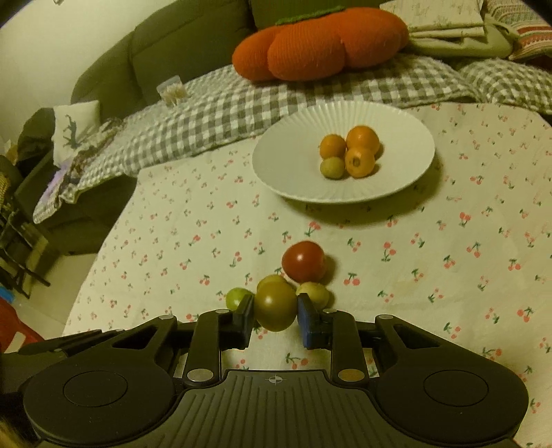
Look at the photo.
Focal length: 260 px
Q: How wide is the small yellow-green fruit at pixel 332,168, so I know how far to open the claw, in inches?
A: Approximately 1.1 in.
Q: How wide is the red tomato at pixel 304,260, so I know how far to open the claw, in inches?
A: Approximately 1.4 in.
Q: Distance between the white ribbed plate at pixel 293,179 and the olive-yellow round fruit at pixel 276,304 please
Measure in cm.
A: Approximately 18.3 cm.
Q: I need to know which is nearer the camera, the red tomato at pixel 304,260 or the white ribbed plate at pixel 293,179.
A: The red tomato.
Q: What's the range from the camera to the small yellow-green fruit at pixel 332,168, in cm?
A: Approximately 27.5 cm.
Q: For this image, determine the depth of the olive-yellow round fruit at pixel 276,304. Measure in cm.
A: Approximately 12.9 cm.
